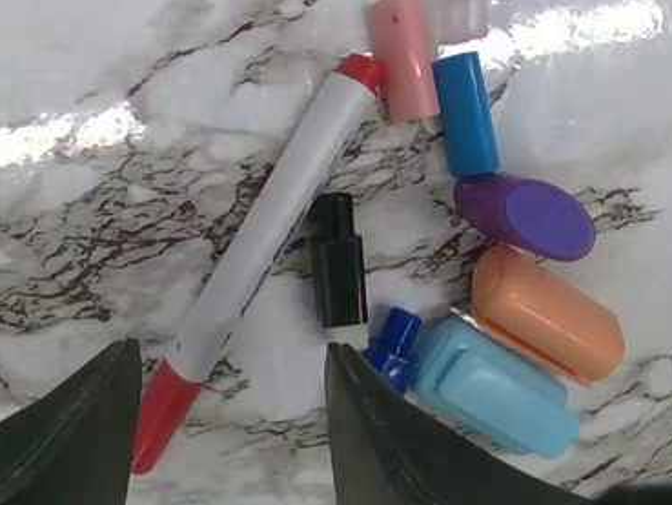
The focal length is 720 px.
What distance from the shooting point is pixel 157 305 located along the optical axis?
0.612 feet

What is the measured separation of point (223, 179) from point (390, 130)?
0.150 ft

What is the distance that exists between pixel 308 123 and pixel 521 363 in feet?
0.279

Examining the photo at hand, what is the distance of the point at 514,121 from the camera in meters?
0.196

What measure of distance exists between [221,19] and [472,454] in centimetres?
12.9

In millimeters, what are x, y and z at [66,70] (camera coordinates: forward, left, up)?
(172, 67, 45)

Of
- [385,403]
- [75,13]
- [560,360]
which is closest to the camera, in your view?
[385,403]

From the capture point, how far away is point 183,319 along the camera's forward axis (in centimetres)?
18.9

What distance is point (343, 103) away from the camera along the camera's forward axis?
0.576 feet

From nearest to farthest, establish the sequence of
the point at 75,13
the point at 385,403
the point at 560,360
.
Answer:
1. the point at 385,403
2. the point at 75,13
3. the point at 560,360

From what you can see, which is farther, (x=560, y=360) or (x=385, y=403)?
(x=560, y=360)

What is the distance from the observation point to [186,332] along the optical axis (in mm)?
182

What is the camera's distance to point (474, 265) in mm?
201

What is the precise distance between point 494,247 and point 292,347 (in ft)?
0.198

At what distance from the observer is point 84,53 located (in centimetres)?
17.2

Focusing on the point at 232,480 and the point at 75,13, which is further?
the point at 232,480

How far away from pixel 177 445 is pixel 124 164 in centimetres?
7.9

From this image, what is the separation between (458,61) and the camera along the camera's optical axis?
18.0cm

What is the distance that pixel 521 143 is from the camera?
197mm

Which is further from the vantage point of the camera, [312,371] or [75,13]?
[312,371]

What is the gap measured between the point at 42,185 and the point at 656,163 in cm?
16.5

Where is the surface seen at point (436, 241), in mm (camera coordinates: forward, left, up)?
(198, -27, 3)

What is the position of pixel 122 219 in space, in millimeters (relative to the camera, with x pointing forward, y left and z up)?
(181, 55, 9)
